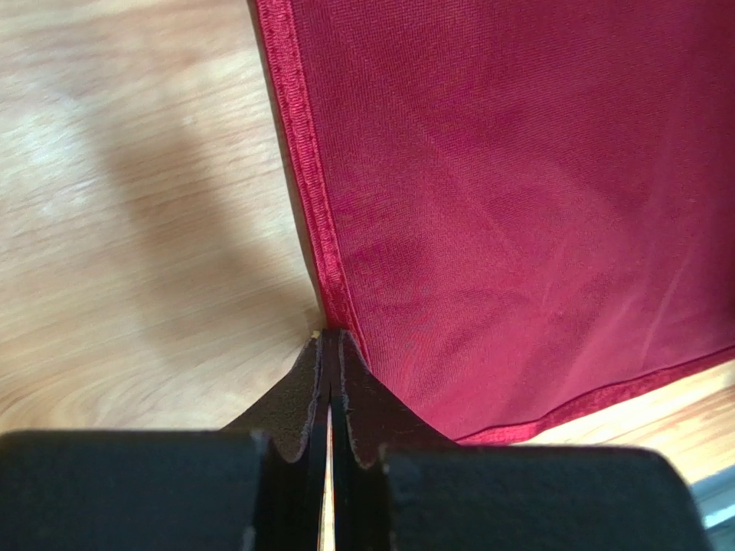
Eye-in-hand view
**Question:** Pixel (61, 161) and pixel (527, 138): distance in cm?
**Answer:** 12.4 cm.

**Question:** In the actual world, pixel (543, 213) is how far from pixel (171, 164) in cm?
**Answer:** 11.4 cm.

**Question:** Depth reading at pixel (171, 164) in cm?
**Answer:** 11.5 cm.

**Question:** How far apart, point to point, are pixel (696, 486) and pixel (673, 131) in cm?
**Answer:** 22.0 cm.

**Question:** How far into the scene is pixel (715, 515), counting from the camera in cm?
**Answer:** 30.6 cm.

**Question:** What's the camera's distance to pixel (696, 486) in cm?
**Answer:** 28.7 cm.

**Question:** Can you tell if pixel (543, 213) is closer to the camera than pixel (61, 161)? Return a boolean.
**Answer:** False

